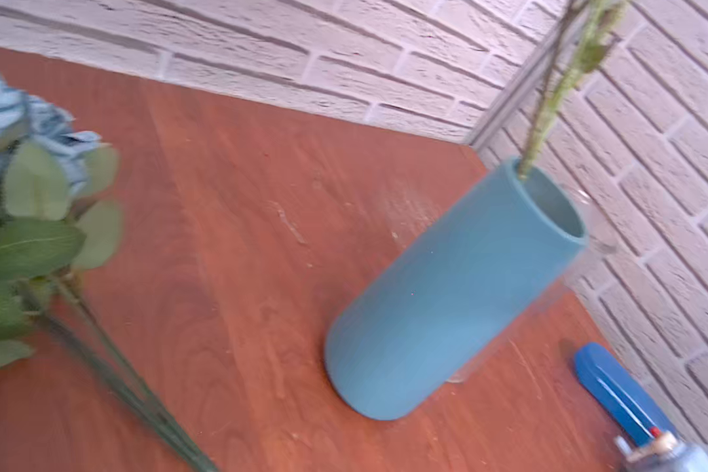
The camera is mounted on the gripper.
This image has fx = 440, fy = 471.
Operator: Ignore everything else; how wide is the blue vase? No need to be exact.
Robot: 8cm
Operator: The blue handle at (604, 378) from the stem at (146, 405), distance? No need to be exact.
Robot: 52cm
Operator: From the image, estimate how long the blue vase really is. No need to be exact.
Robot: 22cm
